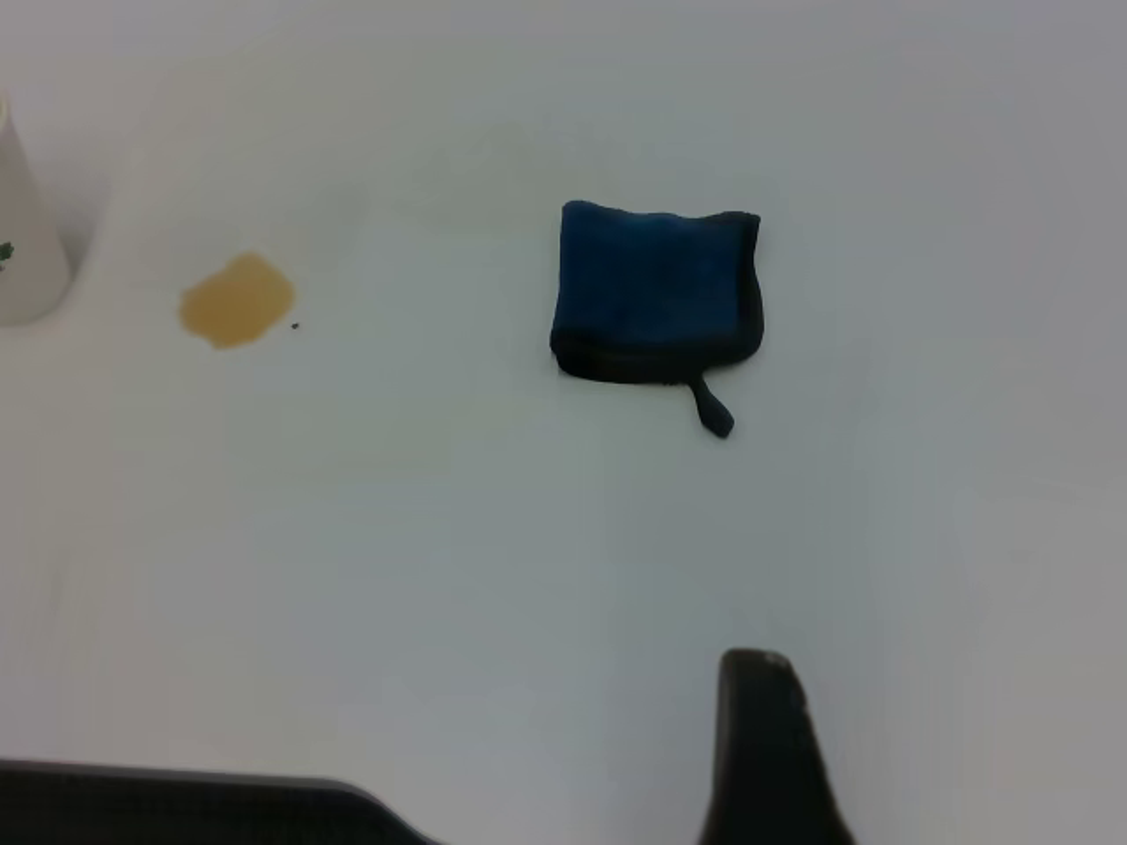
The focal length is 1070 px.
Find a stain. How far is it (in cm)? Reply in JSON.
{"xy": [236, 300], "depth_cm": 60.5}
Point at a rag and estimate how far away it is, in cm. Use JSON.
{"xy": [655, 291], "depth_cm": 58.2}
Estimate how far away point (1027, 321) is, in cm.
57.3
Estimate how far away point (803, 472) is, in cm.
52.5
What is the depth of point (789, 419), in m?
0.54
